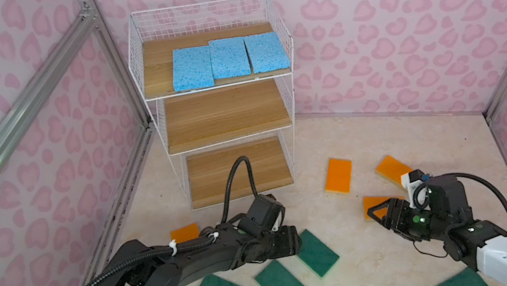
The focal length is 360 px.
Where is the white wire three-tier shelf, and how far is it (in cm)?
(218, 74), 71.8 cm
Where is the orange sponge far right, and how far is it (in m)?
(390, 167), 1.086 m
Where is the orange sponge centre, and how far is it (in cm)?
(380, 213), 81.5 cm
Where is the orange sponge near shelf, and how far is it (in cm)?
(338, 172), 107.3 cm
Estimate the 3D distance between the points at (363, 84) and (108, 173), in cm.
83.0
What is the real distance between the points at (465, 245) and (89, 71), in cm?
99.0
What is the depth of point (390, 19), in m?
1.003
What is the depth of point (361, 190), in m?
1.044
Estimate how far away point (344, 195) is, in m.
1.031
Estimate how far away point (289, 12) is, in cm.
99.5
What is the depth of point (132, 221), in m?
1.002
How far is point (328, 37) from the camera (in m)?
1.048
